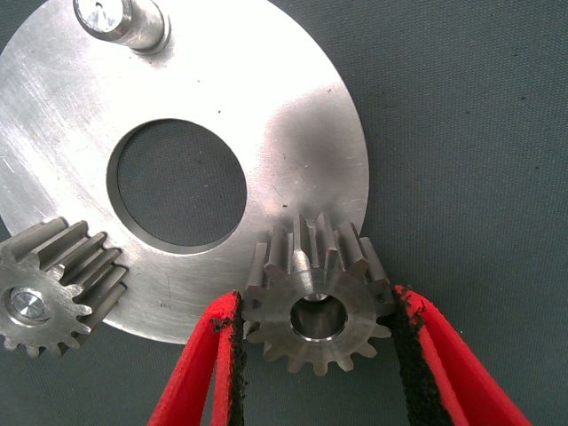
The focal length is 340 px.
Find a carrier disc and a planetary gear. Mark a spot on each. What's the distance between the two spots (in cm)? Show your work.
Carrier disc: pixel (293, 116), depth ≈ 11.2 cm
Planetary gear: pixel (315, 306), depth ≈ 10.0 cm
Gap across the image ≈ 5.9 cm
Depth gap = 11.2 - 10.0 = 1.2 cm
Distance = √(gap across the image² + depth gap²) = √(5.9² + 1.2²) = 6.0 cm
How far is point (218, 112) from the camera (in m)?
0.112
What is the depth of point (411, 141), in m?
0.121
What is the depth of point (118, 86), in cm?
10.9
